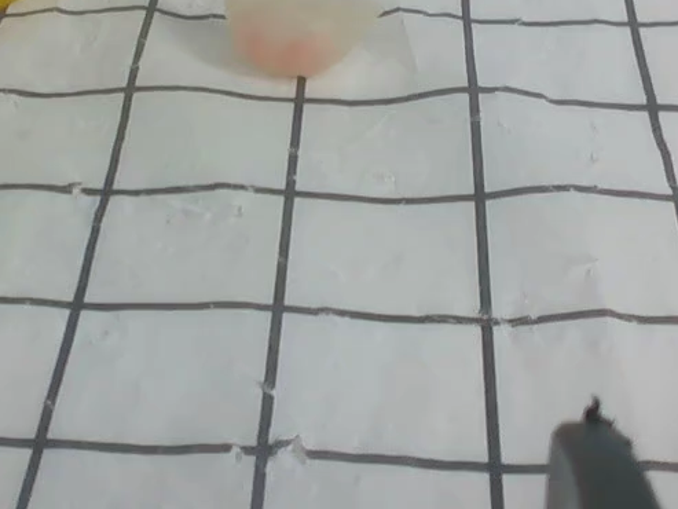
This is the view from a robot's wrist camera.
What's the 3D distance the spot at pixel (x=211, y=158) to the spot at pixel (x=396, y=279)? Answer in centimeters. Leave out the unit.
Answer: 6.5
How far from the camera would you say the spot at pixel (x=590, y=300) is? Answer in centimeters. Leave out the unit.
Answer: 29.6
What's the distance to the spot at pixel (x=184, y=460) from the camera position? Answer in centimeters. Leave out the unit.
Answer: 26.5
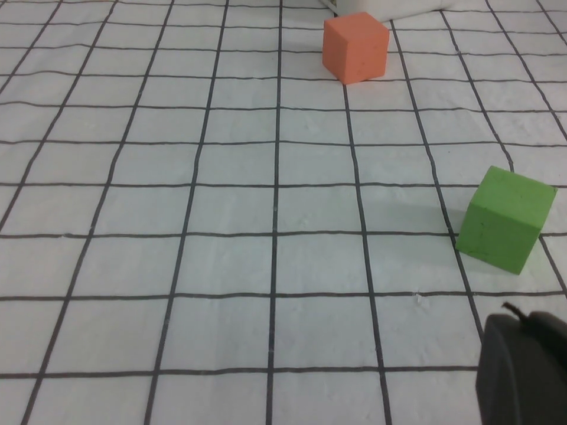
What's the 3D distance the spot at pixel (x=203, y=352) to the spot at pixel (x=447, y=254)? Answer in centimeters. Leave out the unit.
Answer: 13.8
How far from the camera would you say the spot at pixel (x=495, y=248) is? Answer in centimeters. Leave out the unit.
Answer: 26.8
What's the distance to the spot at pixel (x=447, y=254) from the camera position? Answer in centimeters. Leave out the unit.
Answer: 28.4
